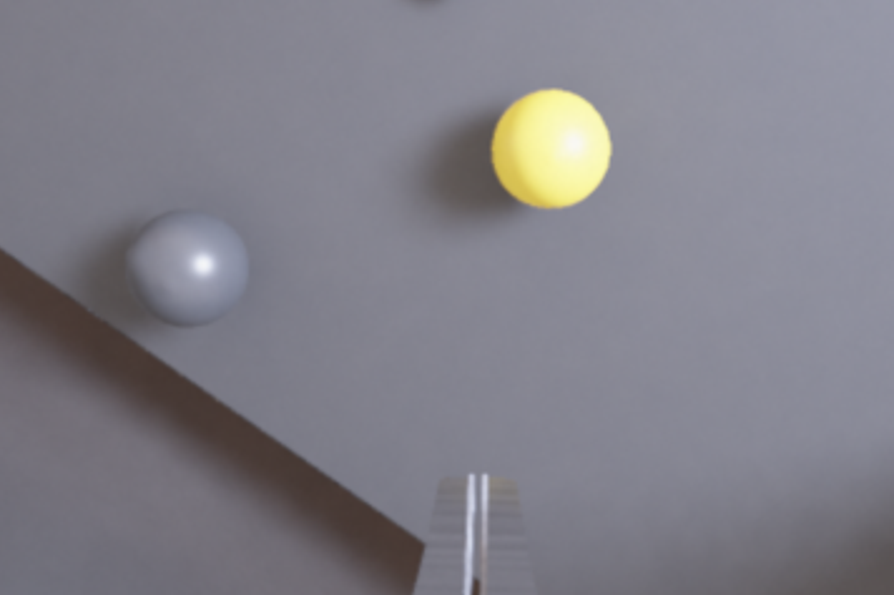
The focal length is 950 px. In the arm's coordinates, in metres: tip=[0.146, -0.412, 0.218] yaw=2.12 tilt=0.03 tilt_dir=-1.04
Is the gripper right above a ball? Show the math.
Ball: pixel (551, 149)
Going straight down, the gripper lands at: (504, 183)
Gap right in the image ≈ 0.015 m
Gap up in the image ≈ 0.014 m
Image right, in the arm's axes = (cos(yaw), sin(yaw)) = (cos(2.12), sin(2.12)) = (-0.522, 0.853)
Image up, in the arm's axes = (-sin(yaw), cos(yaw)) = (-0.853, -0.522)
Move = gap right × image right + gap up × image up = 0.015 × (-0.522, 0.853) + 0.014 × (-0.853, -0.522) = (-0.020, 0.005) m
Goal = tip + move = (0.146, -0.412) + (-0.020, 0.005) = (0.126, -0.407) m
Length of the move = √((-0.020)² + 0.005²) = 0.021 m
Lined up (within 0.02 m)? 0.021 ≥ 0.02, so no
